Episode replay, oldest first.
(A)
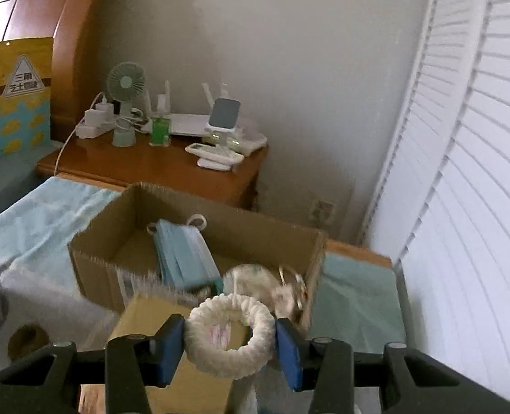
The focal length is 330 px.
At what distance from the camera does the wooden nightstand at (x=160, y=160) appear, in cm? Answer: The wooden nightstand at (x=160, y=160) sits about 75 centimeters away.
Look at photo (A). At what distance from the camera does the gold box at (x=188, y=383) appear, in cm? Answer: It's roughly 19 centimeters from the lens.
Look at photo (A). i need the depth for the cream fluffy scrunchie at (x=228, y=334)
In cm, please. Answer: It's roughly 23 centimeters from the lens.
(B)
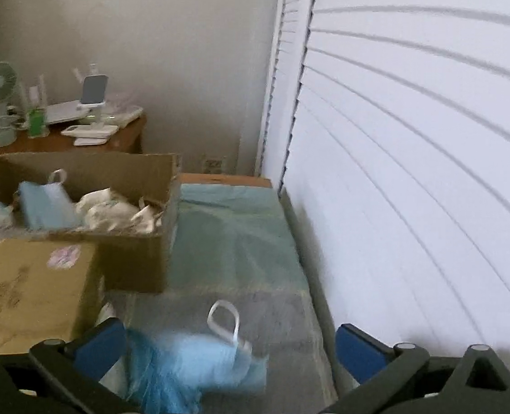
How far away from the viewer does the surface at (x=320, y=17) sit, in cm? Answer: 35 centimeters or so.
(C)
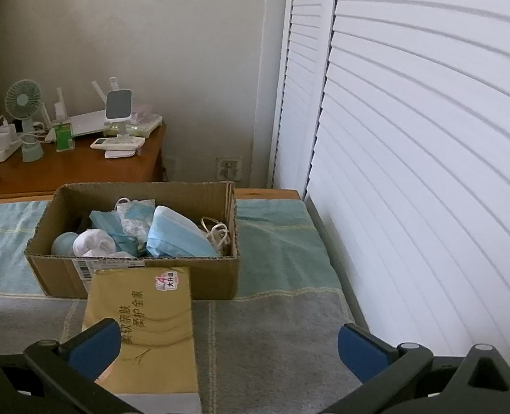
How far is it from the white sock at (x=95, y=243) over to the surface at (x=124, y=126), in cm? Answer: Approximately 56 centimeters.
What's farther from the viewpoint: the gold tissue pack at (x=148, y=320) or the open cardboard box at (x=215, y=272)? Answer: Farther: the open cardboard box
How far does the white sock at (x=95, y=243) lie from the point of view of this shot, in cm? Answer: Looks like 32 centimeters.
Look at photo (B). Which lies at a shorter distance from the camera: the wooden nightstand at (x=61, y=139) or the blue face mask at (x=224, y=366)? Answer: Pretty sure it's the blue face mask.
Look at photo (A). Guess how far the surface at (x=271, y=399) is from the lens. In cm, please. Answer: 25 centimeters or so.
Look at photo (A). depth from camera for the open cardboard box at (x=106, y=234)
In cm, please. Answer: 33 centimeters or so.
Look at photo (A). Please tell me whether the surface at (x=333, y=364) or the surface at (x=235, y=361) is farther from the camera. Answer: That's the surface at (x=235, y=361).
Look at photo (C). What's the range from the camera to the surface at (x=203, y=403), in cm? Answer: Approximately 25 centimeters.
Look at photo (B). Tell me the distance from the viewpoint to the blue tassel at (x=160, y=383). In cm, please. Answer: It's roughly 16 centimeters from the lens.
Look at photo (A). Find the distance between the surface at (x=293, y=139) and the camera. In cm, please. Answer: About 96 centimeters from the camera.
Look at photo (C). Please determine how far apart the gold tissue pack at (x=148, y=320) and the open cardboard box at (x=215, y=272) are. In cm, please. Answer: Approximately 9 centimeters.
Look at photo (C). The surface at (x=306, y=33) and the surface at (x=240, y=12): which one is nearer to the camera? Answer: The surface at (x=306, y=33) is closer to the camera.
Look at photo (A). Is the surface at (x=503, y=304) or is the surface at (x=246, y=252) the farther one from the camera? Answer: The surface at (x=246, y=252), I'd say.
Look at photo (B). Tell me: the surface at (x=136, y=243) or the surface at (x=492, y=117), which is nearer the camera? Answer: The surface at (x=492, y=117) is closer.
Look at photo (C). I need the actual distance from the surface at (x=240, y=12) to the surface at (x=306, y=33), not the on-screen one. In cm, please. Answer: Best guess: 28 centimeters.
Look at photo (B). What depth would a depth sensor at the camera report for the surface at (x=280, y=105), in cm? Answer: Close to 75 centimeters.
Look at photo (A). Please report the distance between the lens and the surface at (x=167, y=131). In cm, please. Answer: About 80 centimeters from the camera.
